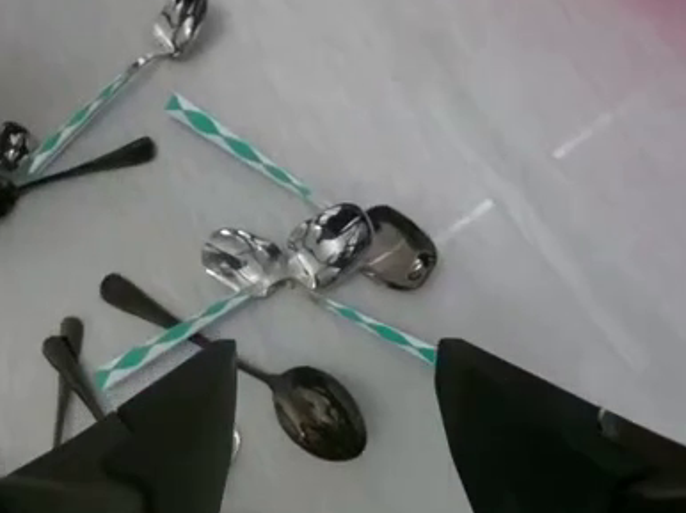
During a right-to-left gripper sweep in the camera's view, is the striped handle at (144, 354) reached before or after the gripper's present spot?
after

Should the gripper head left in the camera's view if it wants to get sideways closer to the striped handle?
yes

